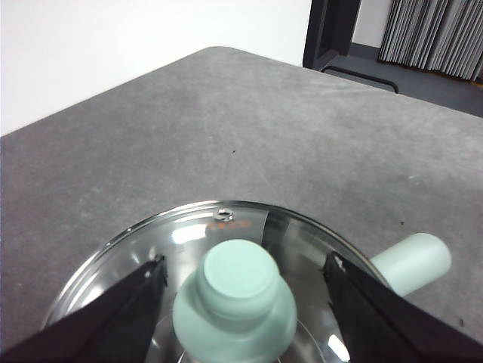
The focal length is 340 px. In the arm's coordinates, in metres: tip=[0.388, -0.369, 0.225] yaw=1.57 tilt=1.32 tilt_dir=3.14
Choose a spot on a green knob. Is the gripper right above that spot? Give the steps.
Green knob: at (235, 299)
Going straight down, the gripper lands at: (249, 268)
Offset right in the image ≈ -0.005 m
Offset up in the image ≈ -0.012 m
Image right, in the arm's axes = (cos(yaw), sin(yaw)) = (cos(1.57), sin(1.57)) = (0.001, 1.000)
Image up, in the arm's axes = (-sin(yaw), cos(yaw)) = (-1.000, 0.001)
Move = offset right * image right + offset up * image up = -0.005 * (0.001, 1.000) + (-0.012) * (-1.000, 0.001) = (0.012, -0.005) m
Goal = tip + move = (0.388, -0.369) + (0.012, -0.005) = (0.400, -0.374) m
Length of the move = sqrt(0.012^2 + (-0.005)^2) = 0.013 m
Lined up (within 0.02 m)? 0.013 < 0.02, so yes
